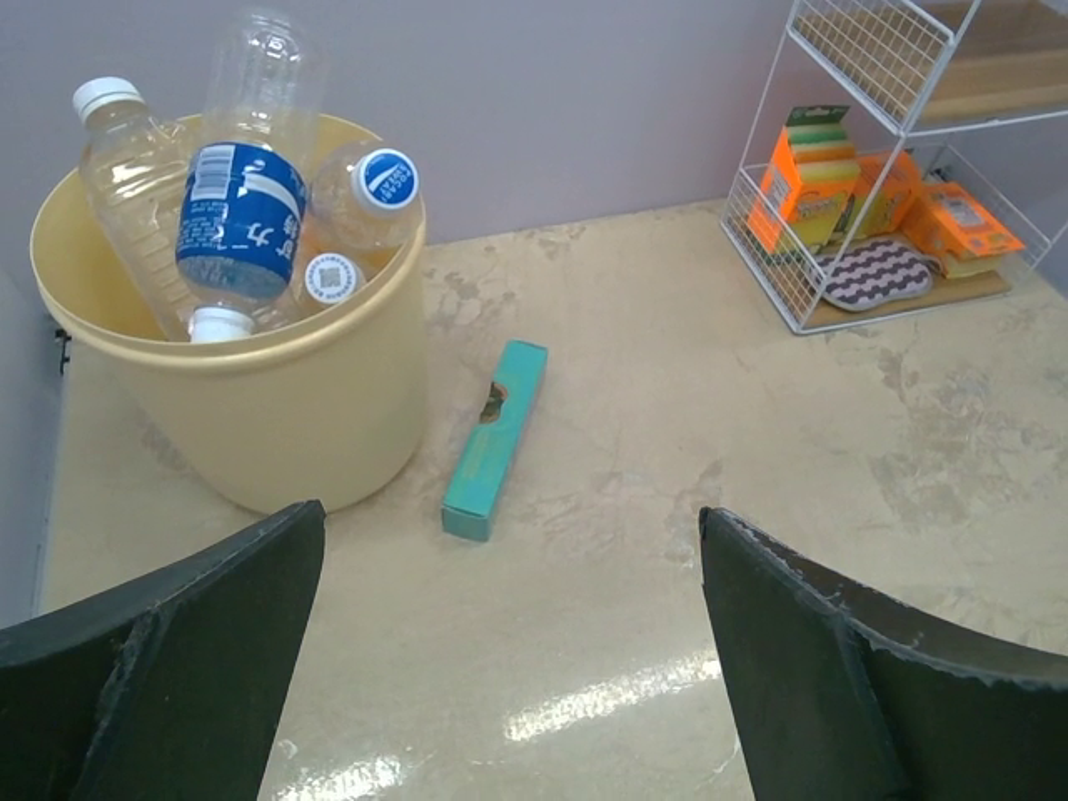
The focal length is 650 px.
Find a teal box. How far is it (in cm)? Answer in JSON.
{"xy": [469, 504], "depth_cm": 52.1}
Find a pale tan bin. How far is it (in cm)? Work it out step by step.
Pixel: (306, 409)
Edges: (63, 326), (427, 380)
Apparent span = √((427 - 63)² + (380 - 326)²) = 368 px
Actual span ≈ 24.0 cm
Distance = focal length × actual span / apparent span = 650 × 24.0 / 368 = 42.4 cm
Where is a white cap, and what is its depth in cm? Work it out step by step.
Pixel: (212, 324)
Edges: (189, 325), (252, 325)
Apparent span = 252 - 189 = 63 px
Actual span ≈ 3.3 cm
Distance = focal length × actual span / apparent span = 650 × 3.3 / 63 = 34.0 cm
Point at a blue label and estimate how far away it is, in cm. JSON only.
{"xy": [246, 196], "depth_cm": 35.1}
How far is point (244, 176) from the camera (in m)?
0.353
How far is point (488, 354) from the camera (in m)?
0.676
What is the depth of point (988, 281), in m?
0.783
